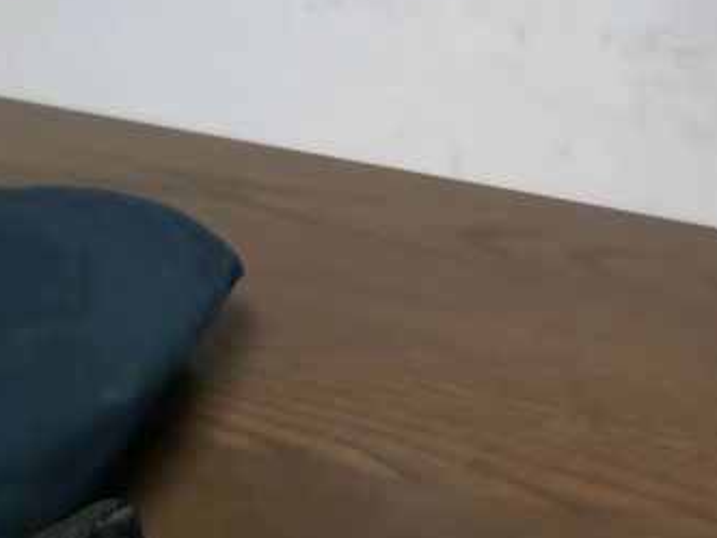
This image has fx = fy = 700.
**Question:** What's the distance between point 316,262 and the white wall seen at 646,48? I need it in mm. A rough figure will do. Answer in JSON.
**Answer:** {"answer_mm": 301}

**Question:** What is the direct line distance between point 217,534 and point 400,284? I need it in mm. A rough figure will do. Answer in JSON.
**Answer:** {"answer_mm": 212}

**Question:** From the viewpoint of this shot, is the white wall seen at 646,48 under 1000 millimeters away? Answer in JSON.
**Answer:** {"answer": true}

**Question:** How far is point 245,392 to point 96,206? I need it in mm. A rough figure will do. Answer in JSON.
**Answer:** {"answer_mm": 112}

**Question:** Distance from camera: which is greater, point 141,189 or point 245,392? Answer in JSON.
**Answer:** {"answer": "point 141,189"}

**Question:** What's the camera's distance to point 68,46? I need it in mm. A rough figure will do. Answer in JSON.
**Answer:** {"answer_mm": 650}

